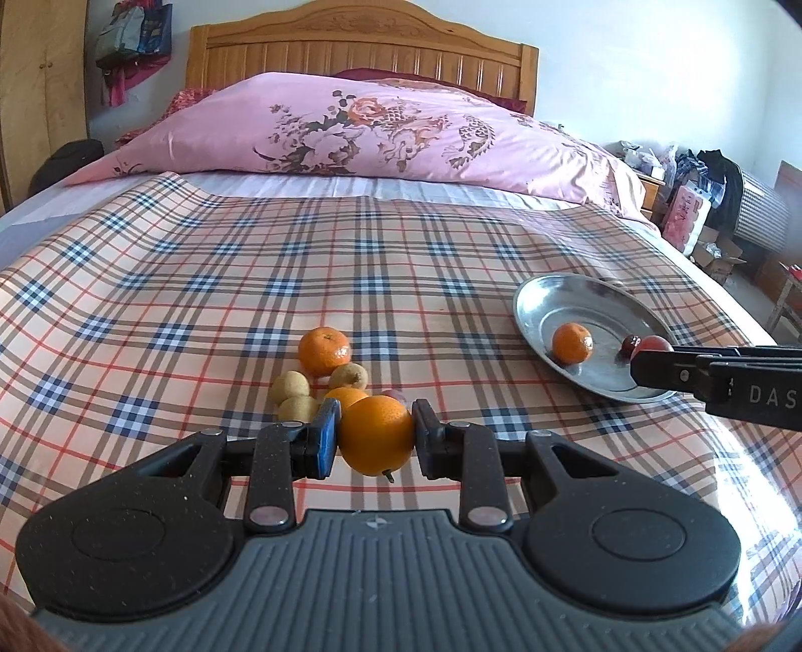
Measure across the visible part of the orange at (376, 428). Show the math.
True span ≈ 3.0 cm
Edge pixels: (376, 395), (376, 476)
Span in pixels = 476 − 395 = 81 px
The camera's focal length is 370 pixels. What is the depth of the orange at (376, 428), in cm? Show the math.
Distance from the camera = focal length × true span / span in pixels = 370 × 3.0 / 81 = 13.7 cm
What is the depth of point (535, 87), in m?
1.70
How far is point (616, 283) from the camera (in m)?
0.43
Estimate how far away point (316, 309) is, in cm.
37.8
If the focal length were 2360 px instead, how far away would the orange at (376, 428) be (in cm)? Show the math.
Distance from the camera = focal length × true span / span in pixels = 2360 × 3.0 / 81 = 87.4 cm
